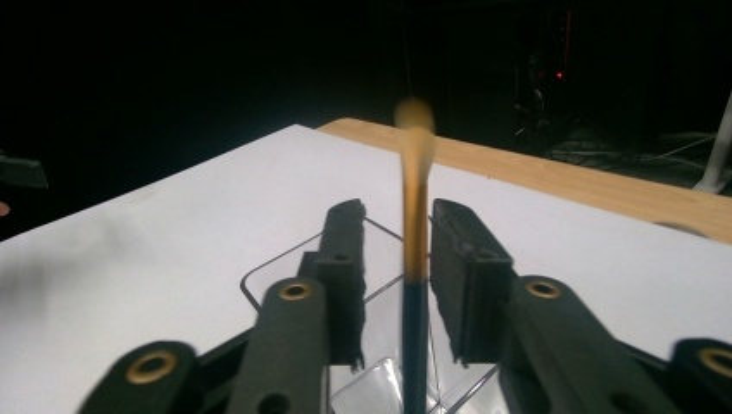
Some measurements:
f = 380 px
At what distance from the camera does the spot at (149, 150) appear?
~106.3 cm
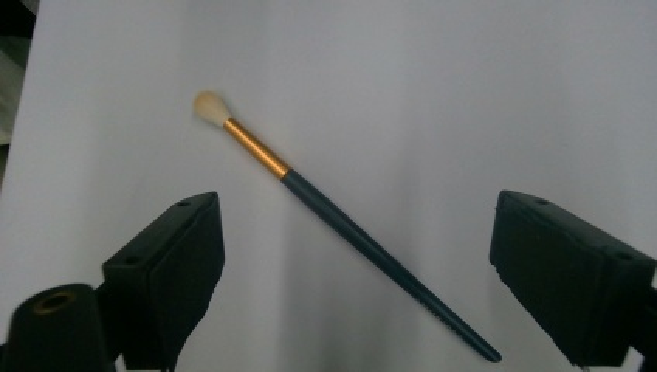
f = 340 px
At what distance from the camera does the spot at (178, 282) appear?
~7.1 cm
